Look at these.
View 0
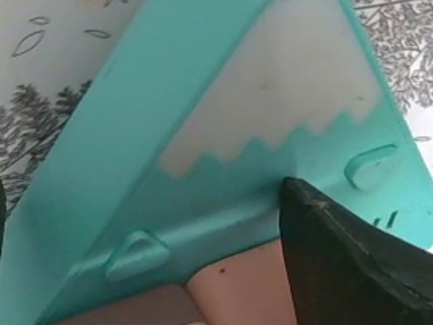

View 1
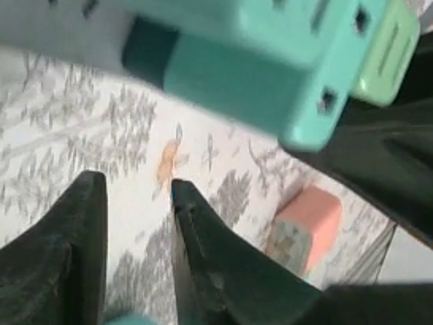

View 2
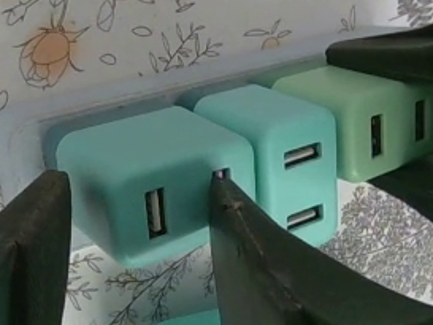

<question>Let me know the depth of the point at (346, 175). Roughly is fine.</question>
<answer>180 mm</answer>
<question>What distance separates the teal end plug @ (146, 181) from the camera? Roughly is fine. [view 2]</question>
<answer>141 mm</answer>
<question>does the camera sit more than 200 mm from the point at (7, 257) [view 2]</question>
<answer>no</answer>
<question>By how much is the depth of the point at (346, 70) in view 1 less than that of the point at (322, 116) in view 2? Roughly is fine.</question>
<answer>33 mm</answer>
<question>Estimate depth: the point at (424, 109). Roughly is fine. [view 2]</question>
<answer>189 mm</answer>
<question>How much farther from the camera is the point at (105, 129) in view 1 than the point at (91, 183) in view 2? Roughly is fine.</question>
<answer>54 mm</answer>
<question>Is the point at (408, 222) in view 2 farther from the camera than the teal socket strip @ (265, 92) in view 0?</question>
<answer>yes</answer>
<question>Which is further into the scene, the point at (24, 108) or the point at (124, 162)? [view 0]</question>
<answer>the point at (24, 108)</answer>
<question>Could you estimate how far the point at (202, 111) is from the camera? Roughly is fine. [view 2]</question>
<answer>177 mm</answer>
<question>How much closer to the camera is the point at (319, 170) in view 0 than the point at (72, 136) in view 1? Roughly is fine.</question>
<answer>31 mm</answer>
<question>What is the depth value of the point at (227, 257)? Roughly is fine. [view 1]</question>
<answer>95 mm</answer>
